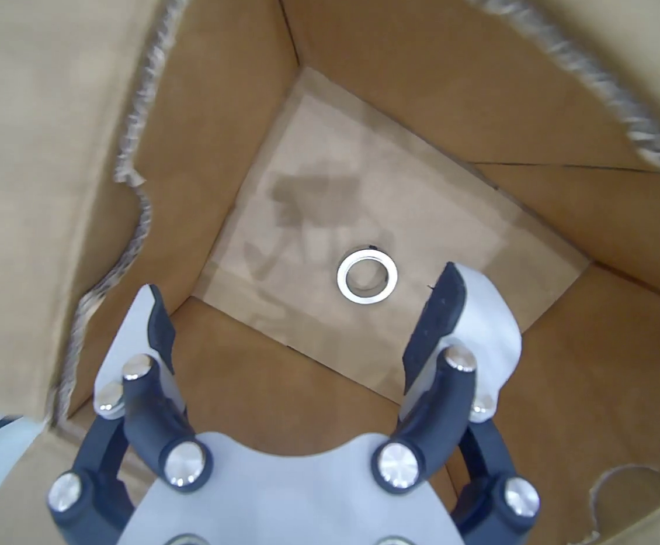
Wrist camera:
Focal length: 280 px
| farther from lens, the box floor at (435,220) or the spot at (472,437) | the box floor at (435,220) |
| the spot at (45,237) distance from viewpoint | 76 mm |
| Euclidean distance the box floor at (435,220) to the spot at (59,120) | 229 mm |
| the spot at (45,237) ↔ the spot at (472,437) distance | 142 mm |
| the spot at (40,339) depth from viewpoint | 92 mm |
